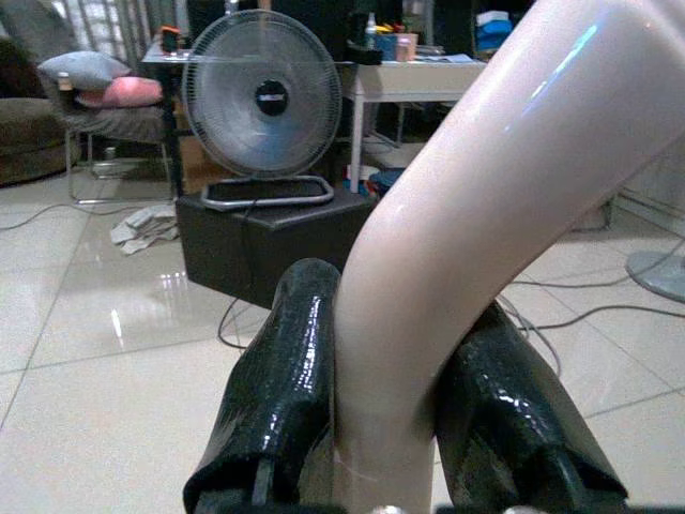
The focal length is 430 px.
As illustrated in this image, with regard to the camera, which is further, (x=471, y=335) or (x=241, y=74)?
(x=241, y=74)

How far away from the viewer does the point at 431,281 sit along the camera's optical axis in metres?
0.060

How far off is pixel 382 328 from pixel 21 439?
44.28 inches

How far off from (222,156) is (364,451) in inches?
45.24

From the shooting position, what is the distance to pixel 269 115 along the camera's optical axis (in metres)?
1.123

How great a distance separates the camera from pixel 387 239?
0.211ft

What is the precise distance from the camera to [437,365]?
6.6cm

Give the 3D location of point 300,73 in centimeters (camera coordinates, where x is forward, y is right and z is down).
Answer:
(113.6, -11.0, -47.0)

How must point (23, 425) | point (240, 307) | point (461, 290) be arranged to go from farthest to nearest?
point (240, 307), point (23, 425), point (461, 290)

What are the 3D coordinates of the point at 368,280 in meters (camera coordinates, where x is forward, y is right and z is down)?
(0.065, 0.004, 0.004)

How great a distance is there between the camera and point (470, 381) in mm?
58

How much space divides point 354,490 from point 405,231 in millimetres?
51

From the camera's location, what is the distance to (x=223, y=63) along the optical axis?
1059 mm

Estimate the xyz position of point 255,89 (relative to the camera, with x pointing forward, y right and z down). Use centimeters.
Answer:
(110.1, -22.1, -41.5)

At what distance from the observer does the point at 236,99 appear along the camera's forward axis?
109.1cm

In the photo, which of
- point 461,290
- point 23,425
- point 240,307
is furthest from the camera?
point 240,307

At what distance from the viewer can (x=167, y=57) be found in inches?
49.20

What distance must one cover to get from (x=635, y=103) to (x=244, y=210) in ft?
3.809

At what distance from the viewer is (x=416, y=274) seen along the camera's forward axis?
0.061 metres

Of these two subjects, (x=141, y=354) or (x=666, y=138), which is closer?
(x=666, y=138)

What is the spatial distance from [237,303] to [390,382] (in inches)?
49.35

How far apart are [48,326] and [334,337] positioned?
4.467 ft

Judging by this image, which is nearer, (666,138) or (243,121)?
(666,138)
